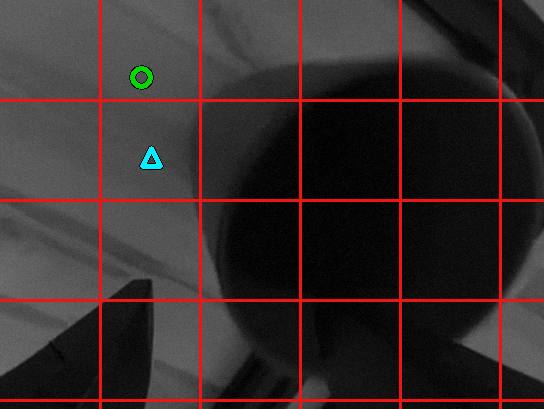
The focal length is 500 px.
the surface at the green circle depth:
182 mm.
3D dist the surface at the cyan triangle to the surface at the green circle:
31 mm.
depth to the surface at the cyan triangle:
193 mm.
